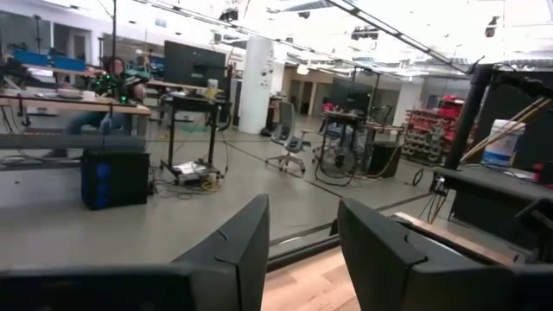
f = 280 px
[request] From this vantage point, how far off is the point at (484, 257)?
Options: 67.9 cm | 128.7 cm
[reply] 67.9 cm
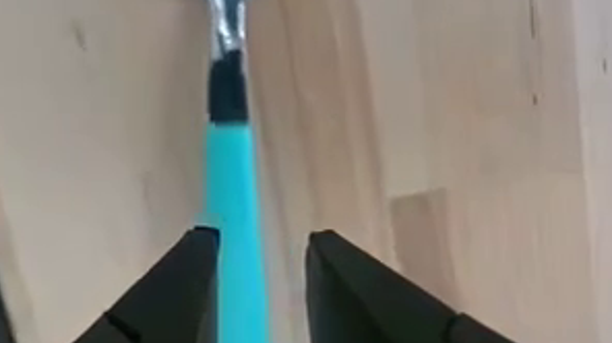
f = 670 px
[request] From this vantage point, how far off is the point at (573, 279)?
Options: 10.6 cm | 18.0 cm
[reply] 18.0 cm
